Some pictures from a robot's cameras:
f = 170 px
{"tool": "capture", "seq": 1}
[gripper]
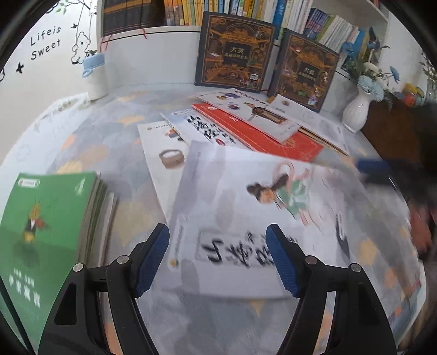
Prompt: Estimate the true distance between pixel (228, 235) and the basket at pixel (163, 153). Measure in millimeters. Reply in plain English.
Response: roughly 138 mm

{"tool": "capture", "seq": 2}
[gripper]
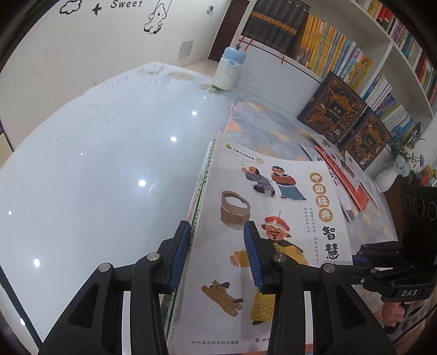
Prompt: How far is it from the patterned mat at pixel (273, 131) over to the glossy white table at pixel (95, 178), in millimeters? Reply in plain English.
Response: Estimated: 366 mm.

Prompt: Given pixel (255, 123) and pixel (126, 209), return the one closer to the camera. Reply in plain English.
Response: Pixel (126, 209) is in front.

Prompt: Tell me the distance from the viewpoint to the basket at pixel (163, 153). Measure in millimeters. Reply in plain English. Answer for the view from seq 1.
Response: Maybe 218 mm.

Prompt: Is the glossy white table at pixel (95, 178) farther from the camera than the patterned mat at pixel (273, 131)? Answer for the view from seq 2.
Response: No

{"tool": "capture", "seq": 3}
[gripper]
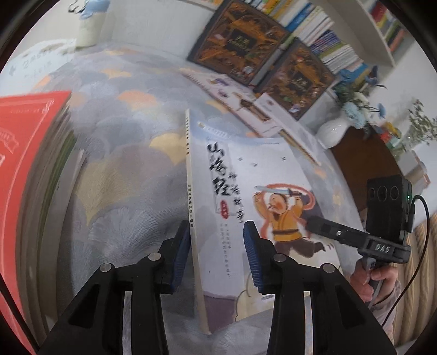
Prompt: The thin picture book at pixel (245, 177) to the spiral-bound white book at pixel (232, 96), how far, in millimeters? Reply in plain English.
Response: Around 216 mm, point to point.

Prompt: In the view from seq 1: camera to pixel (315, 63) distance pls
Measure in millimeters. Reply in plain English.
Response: 339 mm from the camera.

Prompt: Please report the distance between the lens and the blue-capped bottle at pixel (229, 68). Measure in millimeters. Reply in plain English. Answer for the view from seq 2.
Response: Estimated at 386 mm.

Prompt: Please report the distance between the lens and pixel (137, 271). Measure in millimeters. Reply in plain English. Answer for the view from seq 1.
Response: It's roughly 63 mm from the lens.

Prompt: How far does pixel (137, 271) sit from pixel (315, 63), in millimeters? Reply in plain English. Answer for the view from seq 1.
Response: 583 mm or so.

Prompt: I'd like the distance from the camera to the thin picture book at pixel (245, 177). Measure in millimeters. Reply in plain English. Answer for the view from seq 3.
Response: The camera is 187 mm from the thin picture book at pixel (245, 177).

